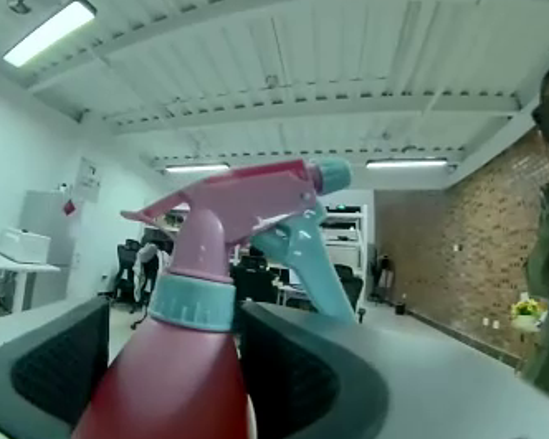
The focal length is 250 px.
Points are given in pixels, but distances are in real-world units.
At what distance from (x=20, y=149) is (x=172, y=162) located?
2592 millimetres

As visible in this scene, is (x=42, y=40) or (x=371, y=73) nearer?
(x=42, y=40)

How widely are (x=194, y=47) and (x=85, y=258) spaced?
2.88m

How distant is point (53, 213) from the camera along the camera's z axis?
182.0 cm

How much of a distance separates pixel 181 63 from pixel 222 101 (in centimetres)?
71.4

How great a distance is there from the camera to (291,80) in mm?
2270

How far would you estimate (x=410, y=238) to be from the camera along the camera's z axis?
490.7cm

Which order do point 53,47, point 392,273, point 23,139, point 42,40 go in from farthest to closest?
point 392,273, point 23,139, point 53,47, point 42,40

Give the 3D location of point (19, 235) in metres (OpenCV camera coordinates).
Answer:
(-1.832, 0.195, 1.222)

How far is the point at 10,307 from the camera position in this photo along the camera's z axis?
1.55m

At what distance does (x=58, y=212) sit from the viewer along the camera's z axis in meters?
1.88

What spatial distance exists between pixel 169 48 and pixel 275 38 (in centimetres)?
90.4

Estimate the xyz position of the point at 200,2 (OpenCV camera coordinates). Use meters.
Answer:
(-0.395, -1.516, 1.321)

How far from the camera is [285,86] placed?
93.19 inches

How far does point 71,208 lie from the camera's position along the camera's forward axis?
6.742 ft

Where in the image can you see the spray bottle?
(164,436)

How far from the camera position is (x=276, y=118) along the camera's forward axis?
2.64 m

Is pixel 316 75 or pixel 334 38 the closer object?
pixel 334 38
